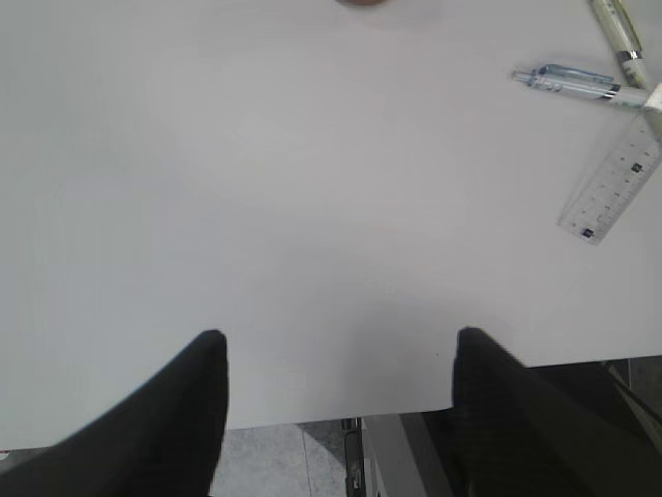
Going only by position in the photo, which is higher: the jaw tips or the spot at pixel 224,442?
In the photo, the jaw tips appear higher than the spot at pixel 224,442.

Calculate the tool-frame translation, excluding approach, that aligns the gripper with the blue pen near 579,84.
In the tool frame, pointing the fingers straight at the blue pen near 579,84 calls for a shift of 15.3 cm right and 4.3 cm up.

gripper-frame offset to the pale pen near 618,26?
To get to the pale pen near 618,26: 17.8 cm right, 7.7 cm up and 25.0 cm forward.

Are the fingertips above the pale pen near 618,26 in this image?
No.

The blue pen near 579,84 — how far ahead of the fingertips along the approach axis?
It's 23.7 cm.

